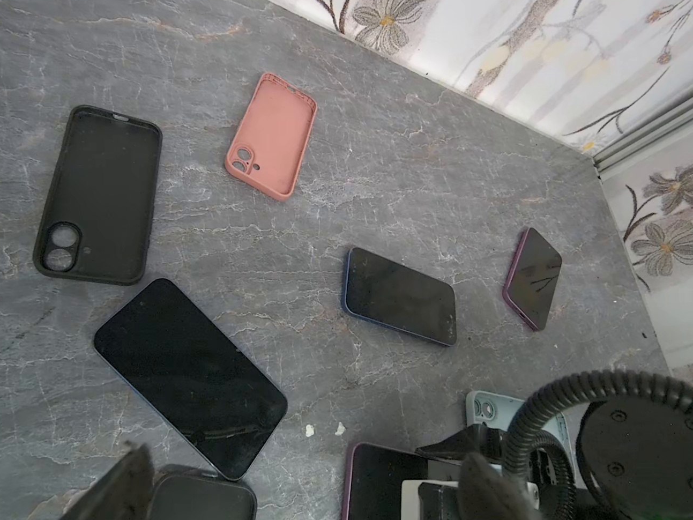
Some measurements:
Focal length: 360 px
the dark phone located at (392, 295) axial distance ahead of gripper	264 mm
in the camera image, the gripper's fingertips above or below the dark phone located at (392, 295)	below
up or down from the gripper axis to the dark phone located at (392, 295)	down
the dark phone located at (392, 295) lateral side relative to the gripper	right
